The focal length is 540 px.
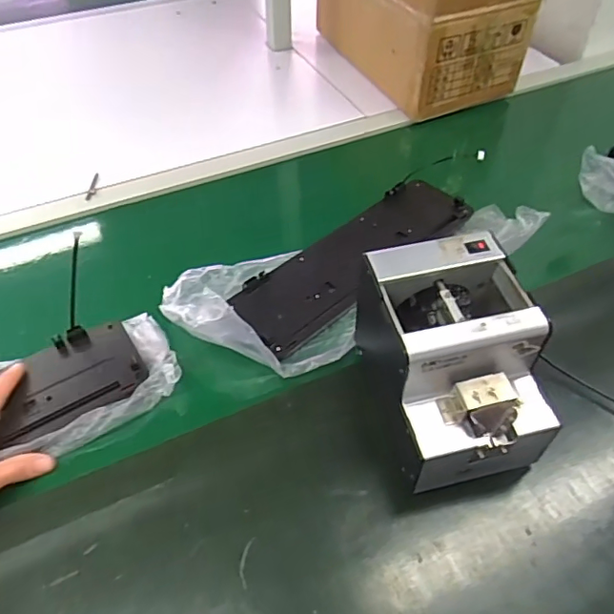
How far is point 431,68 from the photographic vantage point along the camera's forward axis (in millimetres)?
834

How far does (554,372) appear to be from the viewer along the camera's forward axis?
1.874 ft

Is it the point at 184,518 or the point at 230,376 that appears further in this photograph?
the point at 230,376

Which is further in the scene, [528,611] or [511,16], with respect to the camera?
[511,16]

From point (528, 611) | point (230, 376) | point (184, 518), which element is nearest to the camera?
point (528, 611)

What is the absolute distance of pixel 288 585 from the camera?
0.45 metres

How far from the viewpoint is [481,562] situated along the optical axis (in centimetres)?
45.7

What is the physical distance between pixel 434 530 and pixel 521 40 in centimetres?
78.2

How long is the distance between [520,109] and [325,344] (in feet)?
2.60

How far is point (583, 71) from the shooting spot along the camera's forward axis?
1.04 metres

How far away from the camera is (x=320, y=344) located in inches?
24.00

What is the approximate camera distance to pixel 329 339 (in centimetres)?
61.3

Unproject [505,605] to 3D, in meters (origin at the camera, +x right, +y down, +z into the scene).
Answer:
(0.159, 0.240, 0.433)

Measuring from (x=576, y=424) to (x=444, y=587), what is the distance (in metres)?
0.21

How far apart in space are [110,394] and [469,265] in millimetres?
382

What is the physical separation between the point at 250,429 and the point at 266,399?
4.1 cm

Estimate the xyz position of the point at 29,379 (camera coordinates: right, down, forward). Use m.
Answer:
(-0.291, 0.076, 0.565)

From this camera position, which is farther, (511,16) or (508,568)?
(511,16)

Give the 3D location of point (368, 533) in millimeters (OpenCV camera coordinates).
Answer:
(54, 200, 478)

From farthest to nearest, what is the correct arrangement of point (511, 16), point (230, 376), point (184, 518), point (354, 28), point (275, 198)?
point (275, 198) > point (354, 28) > point (511, 16) > point (230, 376) > point (184, 518)

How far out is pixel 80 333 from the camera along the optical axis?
23.51 inches

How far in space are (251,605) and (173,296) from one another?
1.068 ft

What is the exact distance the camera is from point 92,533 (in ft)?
1.55
